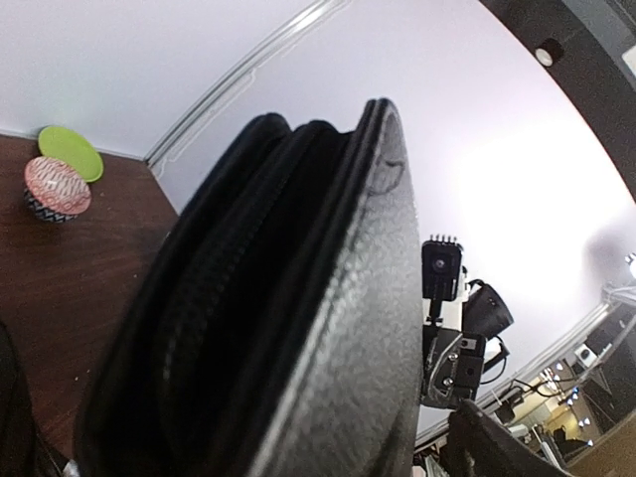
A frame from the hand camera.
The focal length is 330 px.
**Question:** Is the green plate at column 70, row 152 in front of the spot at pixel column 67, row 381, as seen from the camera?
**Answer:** no

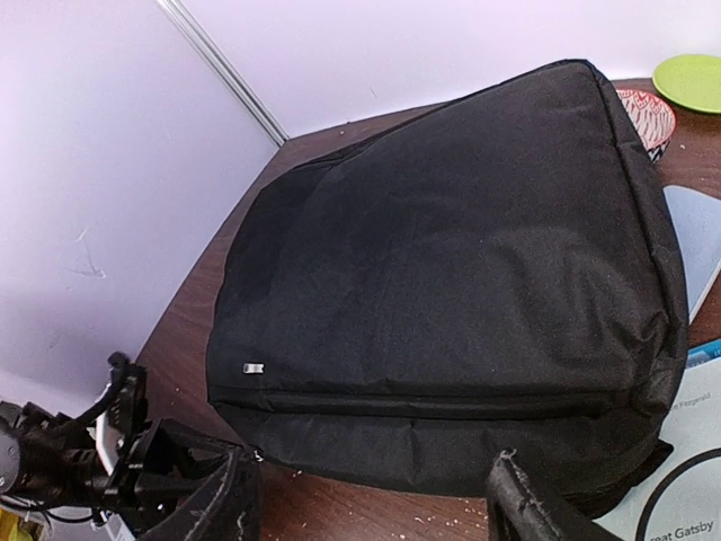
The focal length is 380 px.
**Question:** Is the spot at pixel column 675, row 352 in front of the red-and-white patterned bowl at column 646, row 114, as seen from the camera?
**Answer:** yes

